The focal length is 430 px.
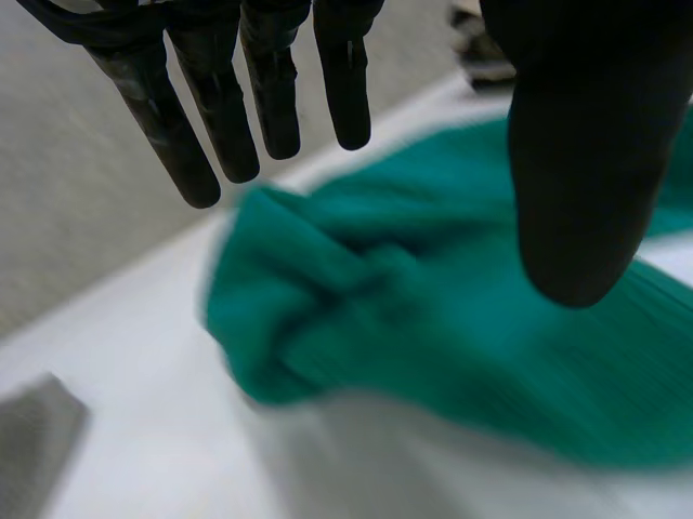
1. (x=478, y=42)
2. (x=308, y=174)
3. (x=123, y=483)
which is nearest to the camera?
(x=123, y=483)

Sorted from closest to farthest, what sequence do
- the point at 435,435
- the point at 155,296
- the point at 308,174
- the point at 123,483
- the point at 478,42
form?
the point at 435,435 → the point at 123,483 → the point at 155,296 → the point at 478,42 → the point at 308,174

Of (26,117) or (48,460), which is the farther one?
(26,117)

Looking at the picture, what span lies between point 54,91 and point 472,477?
0.689 meters

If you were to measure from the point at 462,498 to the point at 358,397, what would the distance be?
7.7 cm

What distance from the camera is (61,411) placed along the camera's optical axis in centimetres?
30.8

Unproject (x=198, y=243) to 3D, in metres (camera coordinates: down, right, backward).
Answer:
(-0.027, -0.210, -0.600)

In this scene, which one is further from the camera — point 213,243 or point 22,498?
point 213,243

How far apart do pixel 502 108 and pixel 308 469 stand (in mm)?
497

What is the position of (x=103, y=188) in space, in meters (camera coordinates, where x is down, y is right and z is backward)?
(-0.112, -0.367, -0.634)

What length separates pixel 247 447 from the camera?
230 mm

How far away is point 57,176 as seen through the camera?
1.978 ft

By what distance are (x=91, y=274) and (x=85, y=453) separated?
44.5cm

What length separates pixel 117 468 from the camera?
25.6 centimetres

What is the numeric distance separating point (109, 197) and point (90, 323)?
8.99 inches

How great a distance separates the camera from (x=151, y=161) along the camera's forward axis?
0.658 m

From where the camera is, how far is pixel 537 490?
165mm

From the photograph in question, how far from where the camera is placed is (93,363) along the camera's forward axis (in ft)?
1.294

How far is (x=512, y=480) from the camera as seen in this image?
0.171m

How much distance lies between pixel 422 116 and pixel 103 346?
553mm

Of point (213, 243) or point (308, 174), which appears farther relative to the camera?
point (308, 174)

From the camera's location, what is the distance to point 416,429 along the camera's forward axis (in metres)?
0.205

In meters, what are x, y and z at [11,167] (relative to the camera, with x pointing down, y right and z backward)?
(-0.131, -0.458, -0.574)
